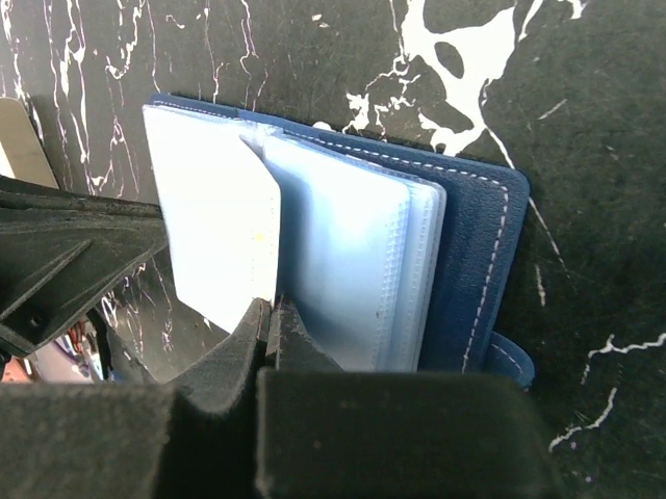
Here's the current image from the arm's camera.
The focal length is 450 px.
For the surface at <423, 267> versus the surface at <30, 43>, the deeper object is the surface at <30, 43>.
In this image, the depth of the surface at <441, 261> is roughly 11.6 cm.
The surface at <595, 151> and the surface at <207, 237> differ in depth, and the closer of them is the surface at <595, 151>.
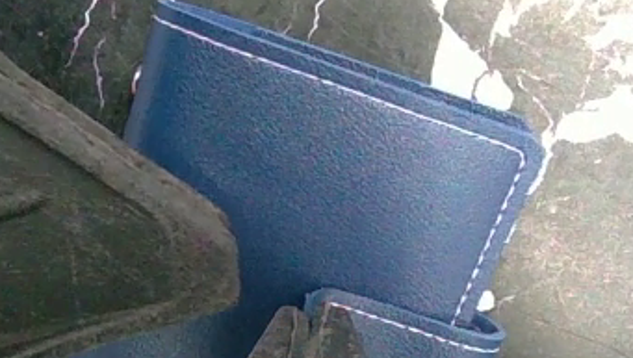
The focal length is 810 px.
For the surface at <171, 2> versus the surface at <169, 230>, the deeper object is the surface at <171, 2>.
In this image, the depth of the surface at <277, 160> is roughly 14.9 cm.
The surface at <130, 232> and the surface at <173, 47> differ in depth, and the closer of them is the surface at <130, 232>.
